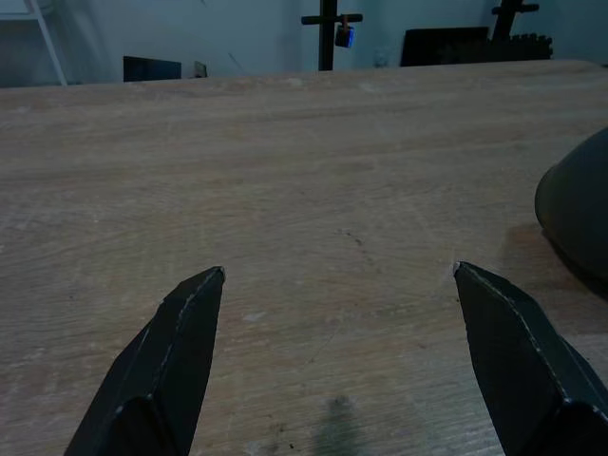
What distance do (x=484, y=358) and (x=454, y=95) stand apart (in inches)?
17.26

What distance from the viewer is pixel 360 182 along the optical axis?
30.1 centimetres

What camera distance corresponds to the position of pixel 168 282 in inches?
8.37

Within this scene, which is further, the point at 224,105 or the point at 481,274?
the point at 224,105

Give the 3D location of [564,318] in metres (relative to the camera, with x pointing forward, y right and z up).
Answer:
(0.195, 0.129, -0.047)

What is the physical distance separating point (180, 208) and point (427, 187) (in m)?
0.183

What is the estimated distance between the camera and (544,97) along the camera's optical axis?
1.519 ft

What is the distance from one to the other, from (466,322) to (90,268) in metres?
0.207

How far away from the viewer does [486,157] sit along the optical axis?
0.338m

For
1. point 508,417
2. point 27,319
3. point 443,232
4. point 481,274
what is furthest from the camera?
point 443,232

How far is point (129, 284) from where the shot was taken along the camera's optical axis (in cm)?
21.1

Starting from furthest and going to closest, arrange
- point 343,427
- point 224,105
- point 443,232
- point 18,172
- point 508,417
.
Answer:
point 224,105 → point 18,172 → point 443,232 → point 343,427 → point 508,417

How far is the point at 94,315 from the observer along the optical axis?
7.60 inches

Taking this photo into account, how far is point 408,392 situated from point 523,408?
95 mm

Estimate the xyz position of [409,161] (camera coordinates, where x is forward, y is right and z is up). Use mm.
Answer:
(330, 85, 55)

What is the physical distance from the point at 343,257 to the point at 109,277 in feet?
0.440

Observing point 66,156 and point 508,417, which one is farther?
point 66,156

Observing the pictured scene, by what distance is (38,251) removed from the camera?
0.233 metres

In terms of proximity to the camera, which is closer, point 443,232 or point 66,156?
point 443,232

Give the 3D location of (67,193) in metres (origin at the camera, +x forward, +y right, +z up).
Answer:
(0.286, -0.182, 0.024)

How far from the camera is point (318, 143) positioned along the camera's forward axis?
35.6cm

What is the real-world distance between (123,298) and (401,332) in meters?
0.144

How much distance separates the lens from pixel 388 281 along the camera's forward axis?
0.215m
